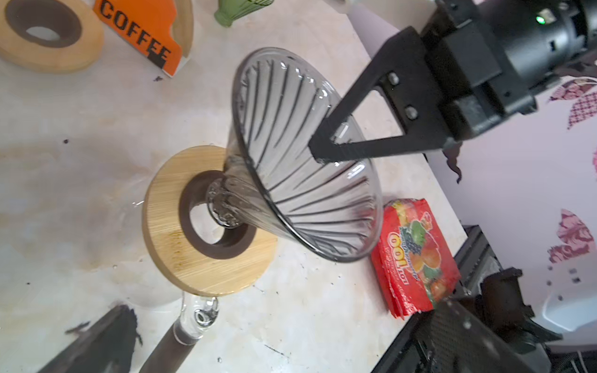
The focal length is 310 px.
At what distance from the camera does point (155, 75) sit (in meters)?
0.362

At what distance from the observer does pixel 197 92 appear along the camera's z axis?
39.5 cm

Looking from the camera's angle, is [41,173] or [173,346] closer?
[173,346]

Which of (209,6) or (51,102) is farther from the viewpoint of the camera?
(209,6)

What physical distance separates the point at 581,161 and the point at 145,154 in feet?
2.530

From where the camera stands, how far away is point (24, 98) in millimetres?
268

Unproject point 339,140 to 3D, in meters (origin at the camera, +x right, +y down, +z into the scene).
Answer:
(0.026, -0.029, 0.200)

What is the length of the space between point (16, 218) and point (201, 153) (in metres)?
0.160

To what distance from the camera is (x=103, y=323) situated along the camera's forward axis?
0.275 feet

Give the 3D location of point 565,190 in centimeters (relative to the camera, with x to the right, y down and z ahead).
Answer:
(53.3, 0.3, 66.2)

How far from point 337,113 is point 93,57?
0.267 metres

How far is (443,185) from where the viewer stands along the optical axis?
0.822 m

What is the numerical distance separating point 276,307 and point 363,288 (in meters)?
0.154

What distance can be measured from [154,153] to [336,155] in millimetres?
227

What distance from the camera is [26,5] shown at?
0.270 metres

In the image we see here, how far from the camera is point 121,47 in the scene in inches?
13.62

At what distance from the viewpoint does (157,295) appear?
0.962ft

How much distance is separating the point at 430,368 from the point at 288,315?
236mm

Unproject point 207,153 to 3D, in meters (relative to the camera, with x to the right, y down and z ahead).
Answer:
(-0.069, -0.024, 0.232)

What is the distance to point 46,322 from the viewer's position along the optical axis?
0.238 m

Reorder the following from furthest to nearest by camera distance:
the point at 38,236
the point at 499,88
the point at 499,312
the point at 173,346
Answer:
the point at 499,312, the point at 38,236, the point at 173,346, the point at 499,88

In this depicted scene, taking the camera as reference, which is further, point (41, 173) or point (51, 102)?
point (51, 102)

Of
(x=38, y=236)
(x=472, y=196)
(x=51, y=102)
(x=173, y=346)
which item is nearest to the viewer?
(x=173, y=346)
